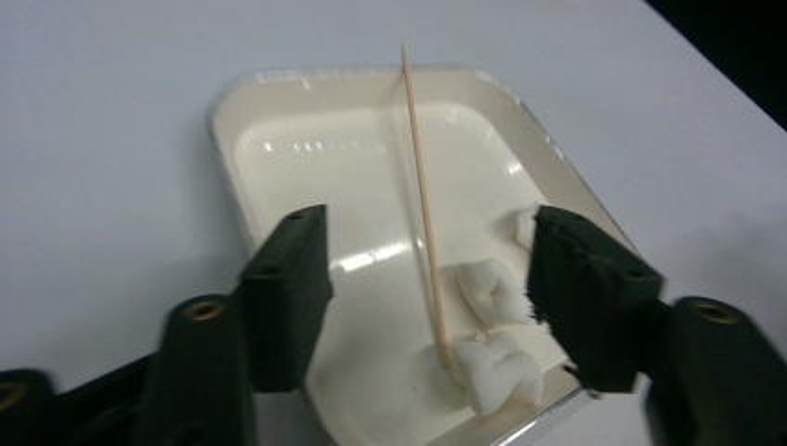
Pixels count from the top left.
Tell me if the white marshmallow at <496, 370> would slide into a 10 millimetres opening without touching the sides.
no
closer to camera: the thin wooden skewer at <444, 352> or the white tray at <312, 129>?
The thin wooden skewer.
